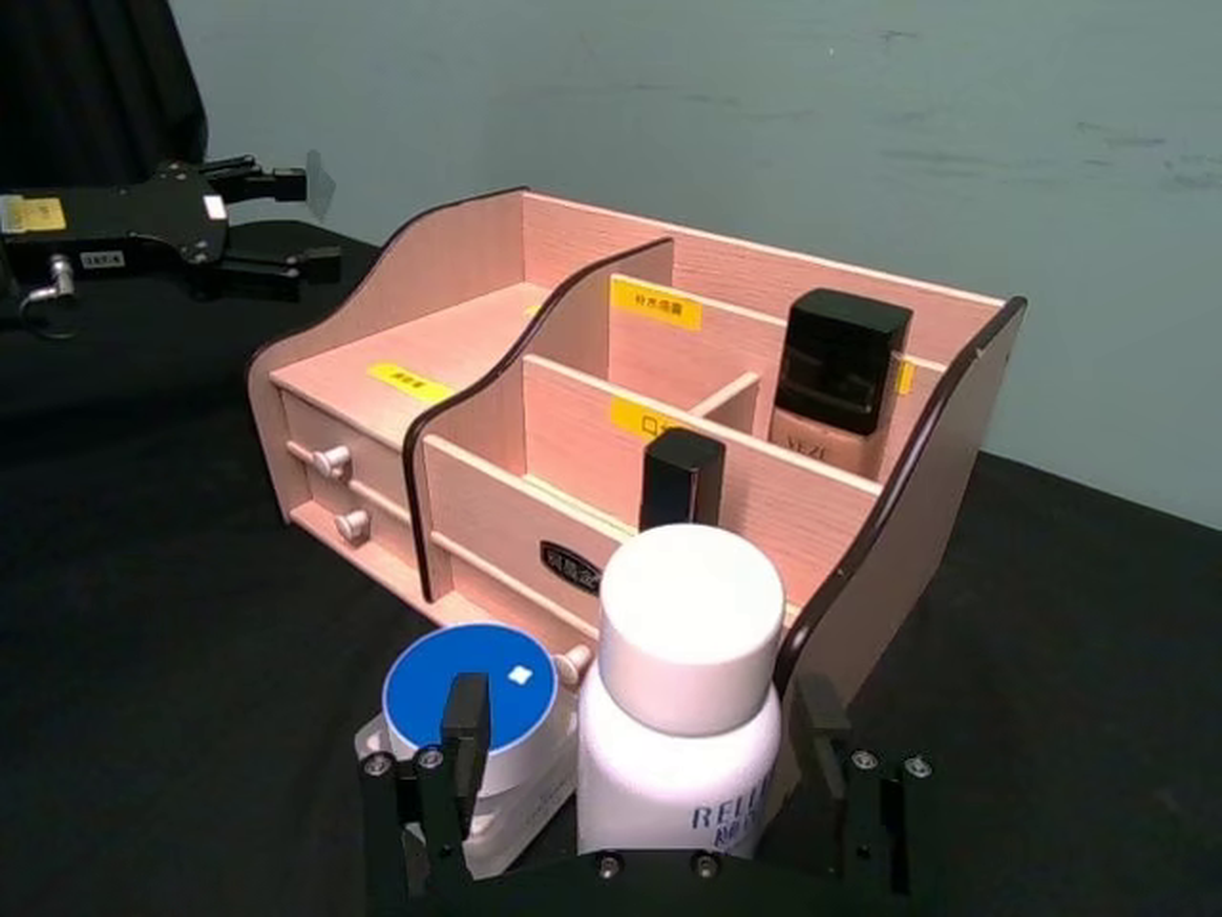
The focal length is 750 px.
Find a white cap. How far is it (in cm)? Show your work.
Location: (694, 597)
Edges: (687, 735), (694, 526)
Size in pixels = √((694 - 687)² + (735 - 526)²) = 209 px
Real size ≈ 4.0 cm
Distance from the camera = focal length · real size / size in pixels = 750 · 4.0 / 209 = 14.4 cm
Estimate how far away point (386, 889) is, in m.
0.115
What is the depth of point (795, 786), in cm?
25.9
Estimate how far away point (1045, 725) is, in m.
0.287
